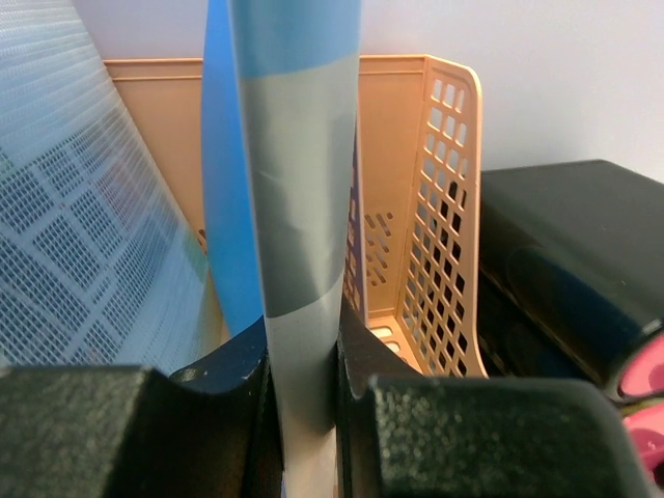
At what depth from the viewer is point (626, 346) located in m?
0.204

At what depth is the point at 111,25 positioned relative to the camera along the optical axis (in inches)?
10.66

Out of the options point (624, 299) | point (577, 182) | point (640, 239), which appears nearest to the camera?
point (624, 299)

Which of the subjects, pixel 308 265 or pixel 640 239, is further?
pixel 640 239

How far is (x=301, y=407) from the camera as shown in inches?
3.73

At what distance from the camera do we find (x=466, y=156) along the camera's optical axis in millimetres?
280

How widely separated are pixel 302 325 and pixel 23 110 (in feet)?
0.601

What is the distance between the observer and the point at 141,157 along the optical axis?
28.1 centimetres

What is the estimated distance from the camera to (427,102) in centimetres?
32.2

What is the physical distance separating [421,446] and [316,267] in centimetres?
5.2

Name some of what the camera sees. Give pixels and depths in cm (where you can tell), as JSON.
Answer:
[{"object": "folder", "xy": [229, 197]}, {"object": "rack", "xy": [436, 208], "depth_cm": 33.3}]

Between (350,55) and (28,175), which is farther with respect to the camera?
(28,175)

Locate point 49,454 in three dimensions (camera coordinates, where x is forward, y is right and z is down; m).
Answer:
(0.030, -0.021, 0.015)

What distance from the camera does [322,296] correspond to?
0.276 feet

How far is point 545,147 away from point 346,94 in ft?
1.246

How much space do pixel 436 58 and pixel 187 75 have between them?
0.600ft

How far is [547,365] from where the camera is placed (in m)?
0.250

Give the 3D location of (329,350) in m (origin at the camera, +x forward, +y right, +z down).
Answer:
(0.093, 0.000, 0.022)
